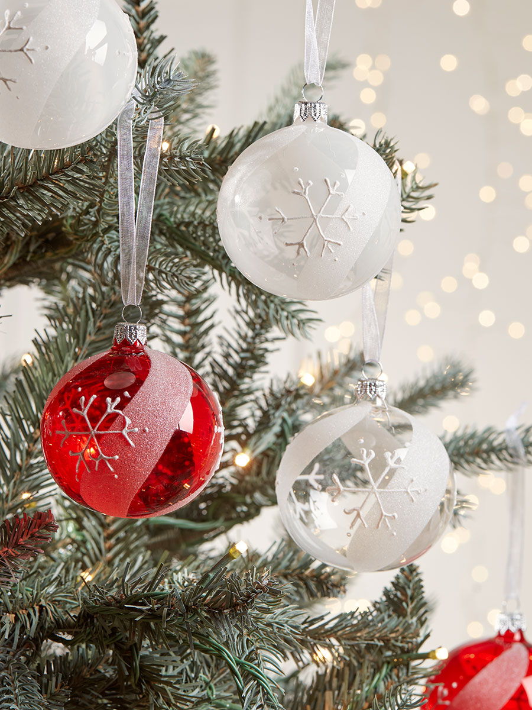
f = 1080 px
[INFO] estimated 3D distance, the spot at pixel 385,500 to the red bauble seen at 131,430 (millimeters): 127
[INFO] estimated 3D distance, the spot at pixel 94,444 to the silver ribbon loop seen at 126,203 (millimeters): 109
[INFO] estimated 3D distance, the spot at pixel 65,118 to the spot at pixel 389,509 (millimeters): 230
[INFO] distance camera to the silver ribbon loop seen at 126,203 (millimeters): 485
[INFO] depth at the red bauble seen at 131,430 (millimeters): 462
